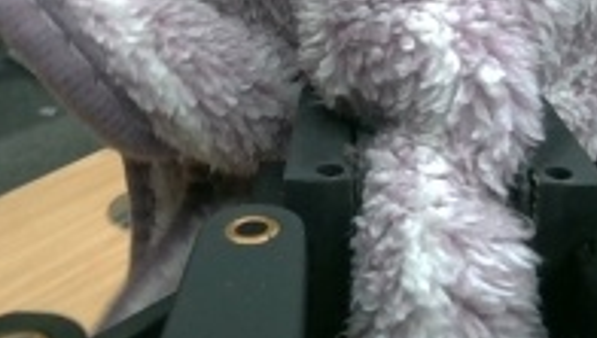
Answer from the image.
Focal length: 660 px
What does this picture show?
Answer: A close-up of fluffy, pale purple and white fabric around black gripper parts, with a light wooden surface at the left.
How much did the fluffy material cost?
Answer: Can't tell from the photo.
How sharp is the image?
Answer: It is rather soft and low in resolution.
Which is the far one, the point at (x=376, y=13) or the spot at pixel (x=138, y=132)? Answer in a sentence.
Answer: In terms of distance to the camera, between the point at (x=376, y=13) and the spot at pixel (x=138, y=132) the larger belongs to the spot at pixel (x=138, y=132).
